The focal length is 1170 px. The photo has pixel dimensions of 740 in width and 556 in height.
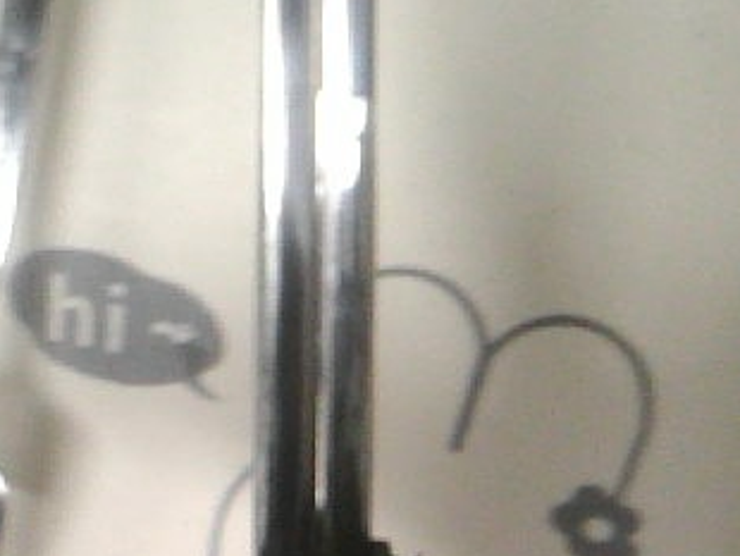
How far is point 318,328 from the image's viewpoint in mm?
116

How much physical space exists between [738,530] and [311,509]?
0.071 meters

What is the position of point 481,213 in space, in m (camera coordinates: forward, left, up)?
(0.156, -0.014, 0.008)

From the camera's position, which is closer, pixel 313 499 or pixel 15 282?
pixel 313 499

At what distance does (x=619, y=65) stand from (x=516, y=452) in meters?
0.052

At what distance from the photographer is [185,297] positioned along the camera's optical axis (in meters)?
0.163

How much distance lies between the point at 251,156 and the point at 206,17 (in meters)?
0.019

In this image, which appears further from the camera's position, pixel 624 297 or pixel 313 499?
pixel 624 297

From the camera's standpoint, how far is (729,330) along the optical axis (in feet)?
0.507

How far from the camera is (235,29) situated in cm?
15.4

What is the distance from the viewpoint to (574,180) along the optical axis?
6.03 inches

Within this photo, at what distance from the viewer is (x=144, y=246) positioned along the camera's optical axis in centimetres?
16.2

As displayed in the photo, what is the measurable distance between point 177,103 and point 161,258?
0.070ft

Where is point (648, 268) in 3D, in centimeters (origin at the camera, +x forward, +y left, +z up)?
(15.4, -3.6, 0.1)

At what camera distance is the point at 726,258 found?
153 mm

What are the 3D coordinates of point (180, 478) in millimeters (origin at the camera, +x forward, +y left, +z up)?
(168, 28, -29)

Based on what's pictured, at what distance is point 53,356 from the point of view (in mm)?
167

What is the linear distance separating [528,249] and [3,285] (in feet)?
0.241

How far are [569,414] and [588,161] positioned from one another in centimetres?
3.4

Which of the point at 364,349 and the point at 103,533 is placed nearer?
the point at 364,349

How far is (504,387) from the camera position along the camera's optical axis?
6.29 inches
